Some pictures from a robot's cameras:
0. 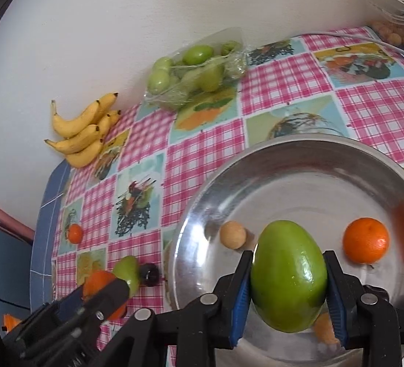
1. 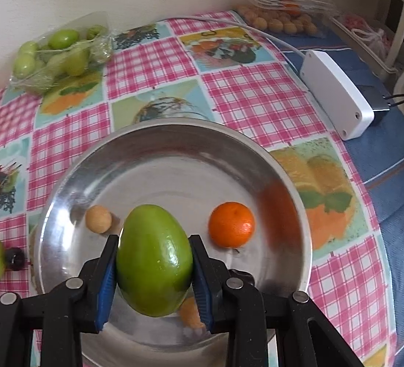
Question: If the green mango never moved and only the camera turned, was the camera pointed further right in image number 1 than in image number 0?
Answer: yes

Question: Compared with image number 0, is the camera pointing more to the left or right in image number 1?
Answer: right

